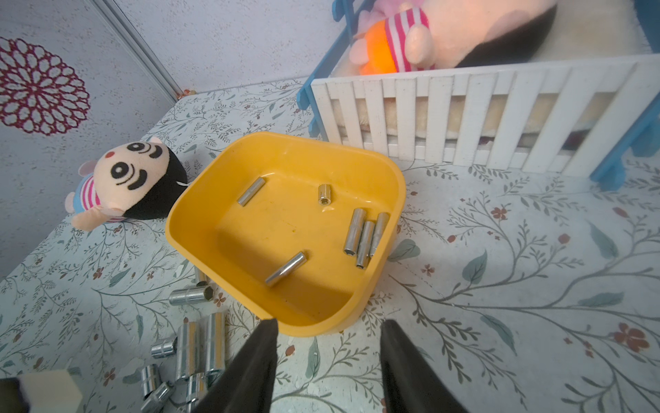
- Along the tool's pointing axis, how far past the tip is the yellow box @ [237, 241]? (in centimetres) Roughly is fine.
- The gripper's remaining advance to be level with the yellow box @ [237, 241] is 18 cm.
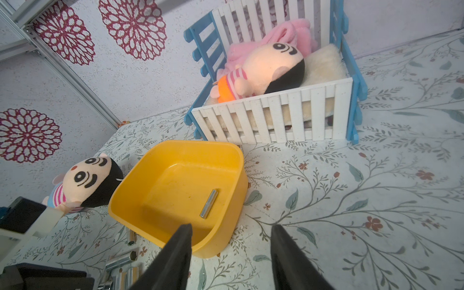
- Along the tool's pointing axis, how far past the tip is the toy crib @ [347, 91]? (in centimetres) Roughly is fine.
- The gripper's remaining advance to be level with the toy crib @ [347, 91] is 17 cm.
